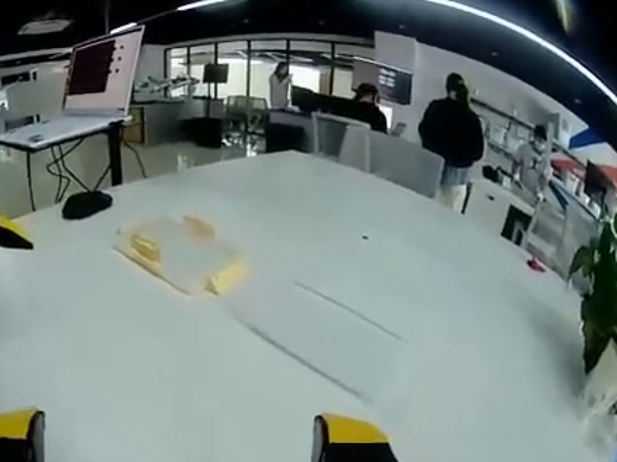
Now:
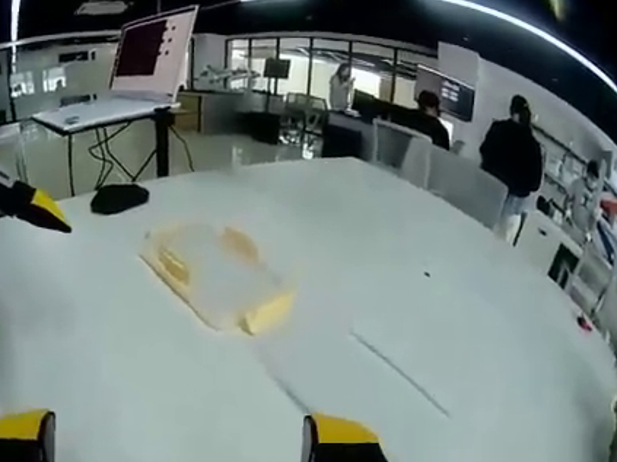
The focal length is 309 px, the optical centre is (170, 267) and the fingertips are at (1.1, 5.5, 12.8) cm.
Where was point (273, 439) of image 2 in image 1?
[244, 374]
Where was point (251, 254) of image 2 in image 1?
[209, 234]
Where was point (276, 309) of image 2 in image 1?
[234, 273]
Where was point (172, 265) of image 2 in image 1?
[145, 249]
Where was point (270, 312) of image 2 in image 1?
[229, 276]
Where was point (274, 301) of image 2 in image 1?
[230, 268]
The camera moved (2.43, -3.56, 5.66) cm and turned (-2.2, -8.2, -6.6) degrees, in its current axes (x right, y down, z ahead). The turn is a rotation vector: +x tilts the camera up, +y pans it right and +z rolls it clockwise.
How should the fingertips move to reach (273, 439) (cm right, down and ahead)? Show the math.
In image 1: (244, 374)
Lens distortion: too large to triangulate
Depth ≈ 18.7 cm
Right of the camera ≈ 7.3 cm
Down from the camera ≈ 12.3 cm
Offset = (right, down, depth) - fingertips = (7.3, 12.3, 18.7) - (1.1, 5.5, 12.8) = (6.2, 6.8, 5.9) cm
Between the fingers? no
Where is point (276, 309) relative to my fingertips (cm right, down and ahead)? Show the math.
In image 1: (234, 273)
Lens distortion: small
Corrected for the turn = (234, 273) rotated by (2.2, 8.2, 6.6) degrees = (281, 271)
Parallax in y = 271 - 309 = -38 px
Pixels from centre = 271 - 267 = 4 px
Depth = (focal length * move down - pixels from centre * move ahead) / parallax = (309 * (-3.56) - 4 * 5.66) / (-38) = (-1100.04 - 22.64) / (-38) = -1122.68 / (-38) = 29.5 cm
Right of the camera ≈ 10.6 cm
Down from the camera ≈ 4.2 cm
Offset = (right, down, depth) - fingertips = (10.6, 4.2, 29.5) - (1.1, 5.5, 12.8) = (9.5, -1.3, 16.7) cm
Between the fingers? no
